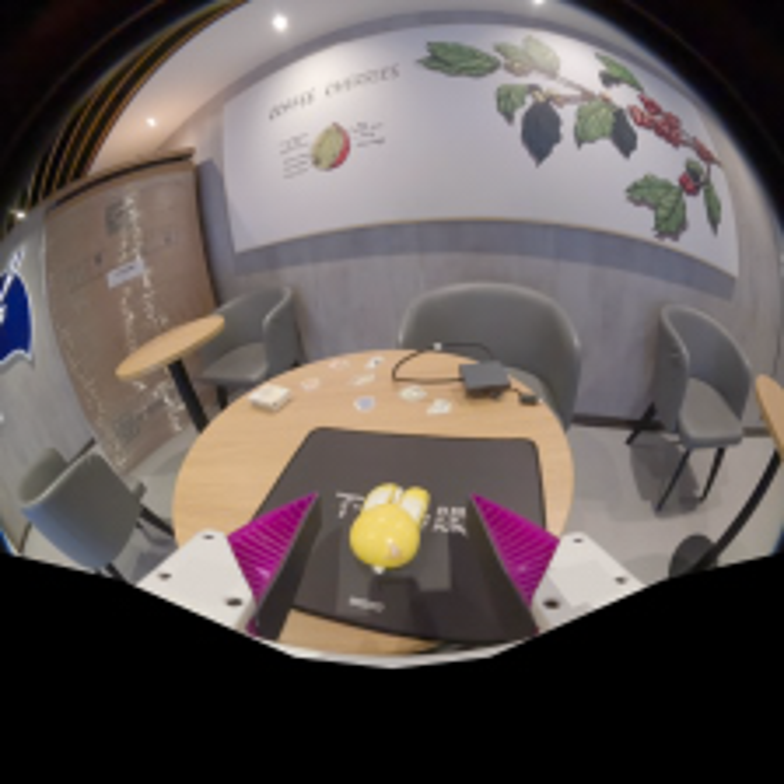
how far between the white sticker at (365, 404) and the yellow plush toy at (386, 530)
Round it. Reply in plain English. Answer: Straight-line distance, the white sticker at (365, 404) to the yellow plush toy at (386, 530): 10 in.
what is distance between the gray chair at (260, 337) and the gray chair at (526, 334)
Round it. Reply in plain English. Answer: The distance of the gray chair at (260, 337) from the gray chair at (526, 334) is about 63 in.
